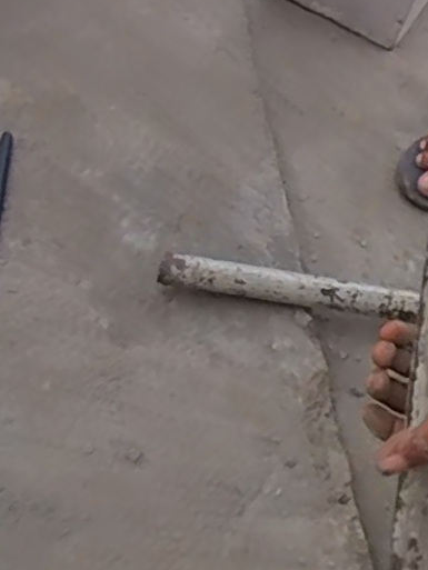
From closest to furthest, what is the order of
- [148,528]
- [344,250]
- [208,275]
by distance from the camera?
1. [148,528]
2. [208,275]
3. [344,250]

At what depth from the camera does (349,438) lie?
2.176ft

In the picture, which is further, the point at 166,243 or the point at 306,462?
the point at 166,243

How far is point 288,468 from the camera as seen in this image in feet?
2.054

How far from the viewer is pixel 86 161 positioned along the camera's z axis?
75.4cm

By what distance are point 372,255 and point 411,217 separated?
70 mm

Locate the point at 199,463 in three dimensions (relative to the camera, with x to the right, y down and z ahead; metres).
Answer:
(-0.013, 0.155, 0.618)

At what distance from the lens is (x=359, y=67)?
2.899 feet

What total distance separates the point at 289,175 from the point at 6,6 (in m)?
0.413

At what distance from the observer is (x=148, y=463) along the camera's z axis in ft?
2.017

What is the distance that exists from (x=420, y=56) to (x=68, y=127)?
1.516 feet

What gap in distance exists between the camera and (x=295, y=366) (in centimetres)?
66.6

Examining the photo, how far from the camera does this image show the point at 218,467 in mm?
618

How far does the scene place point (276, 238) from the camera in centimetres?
72.9

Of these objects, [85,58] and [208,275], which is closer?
[208,275]

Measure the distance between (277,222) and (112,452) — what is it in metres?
0.289

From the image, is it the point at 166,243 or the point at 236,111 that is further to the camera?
the point at 236,111

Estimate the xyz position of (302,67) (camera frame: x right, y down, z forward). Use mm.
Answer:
(109, -267, 862)

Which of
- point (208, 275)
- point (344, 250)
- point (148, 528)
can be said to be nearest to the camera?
point (148, 528)

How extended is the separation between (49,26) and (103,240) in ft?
1.040

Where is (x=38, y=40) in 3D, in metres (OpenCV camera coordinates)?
(-0.213, -0.298, 0.834)

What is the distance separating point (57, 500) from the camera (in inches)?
23.44

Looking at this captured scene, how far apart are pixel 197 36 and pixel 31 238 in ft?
1.114
